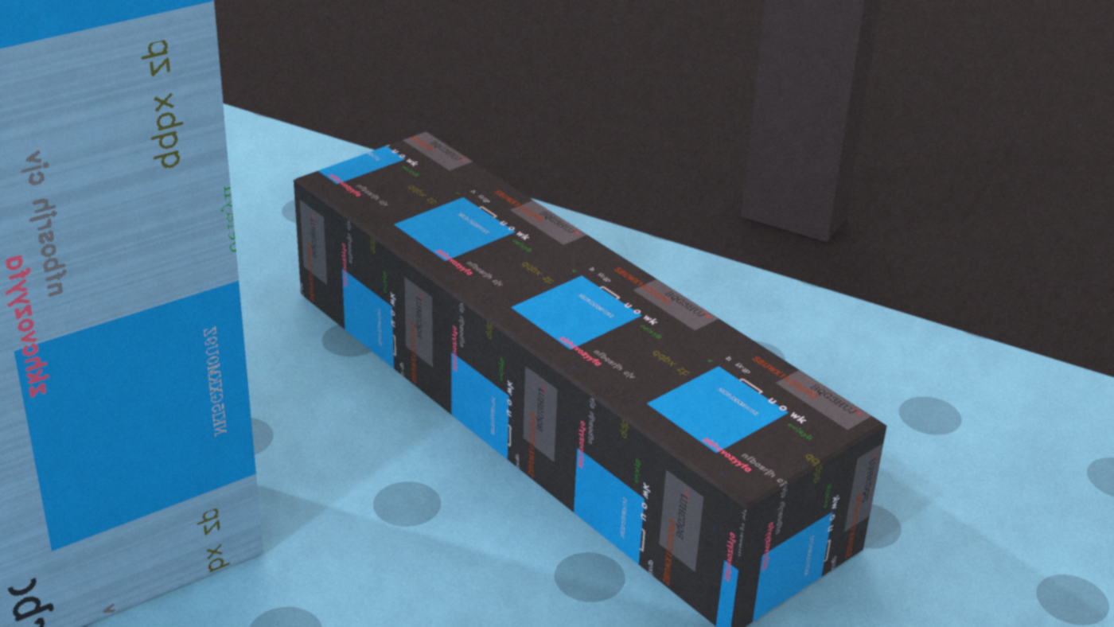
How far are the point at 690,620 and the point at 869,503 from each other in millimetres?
52

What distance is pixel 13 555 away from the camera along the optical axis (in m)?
0.350

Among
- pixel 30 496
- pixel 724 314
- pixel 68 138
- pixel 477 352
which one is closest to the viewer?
pixel 68 138

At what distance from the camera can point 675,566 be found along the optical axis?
382 millimetres

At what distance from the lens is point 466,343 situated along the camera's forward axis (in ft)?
1.378

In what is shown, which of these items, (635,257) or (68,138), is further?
(635,257)

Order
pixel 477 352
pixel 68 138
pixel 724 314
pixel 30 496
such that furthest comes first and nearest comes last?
1. pixel 724 314
2. pixel 477 352
3. pixel 30 496
4. pixel 68 138

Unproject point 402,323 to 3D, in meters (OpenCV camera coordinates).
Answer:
(-0.042, 0.003, 0.443)

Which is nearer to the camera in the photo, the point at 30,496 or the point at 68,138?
the point at 68,138

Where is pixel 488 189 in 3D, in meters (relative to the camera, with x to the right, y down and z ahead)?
(-0.019, -0.035, 0.460)

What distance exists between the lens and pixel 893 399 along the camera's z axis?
0.454 metres

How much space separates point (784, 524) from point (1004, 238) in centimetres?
192.9

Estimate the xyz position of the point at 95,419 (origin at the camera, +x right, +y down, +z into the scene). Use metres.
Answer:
(-0.097, 0.022, 0.345)

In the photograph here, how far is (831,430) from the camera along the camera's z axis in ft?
1.233

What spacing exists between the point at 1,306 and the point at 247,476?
8.0cm

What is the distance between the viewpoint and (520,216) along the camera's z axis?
1.471 ft

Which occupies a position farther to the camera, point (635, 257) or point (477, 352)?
point (635, 257)

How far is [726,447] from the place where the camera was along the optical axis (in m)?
0.369

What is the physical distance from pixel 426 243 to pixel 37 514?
131mm

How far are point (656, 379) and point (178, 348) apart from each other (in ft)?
0.369

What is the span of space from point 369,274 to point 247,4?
2.396 m

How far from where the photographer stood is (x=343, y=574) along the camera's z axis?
1.277 feet

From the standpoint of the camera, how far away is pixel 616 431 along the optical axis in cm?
38.2
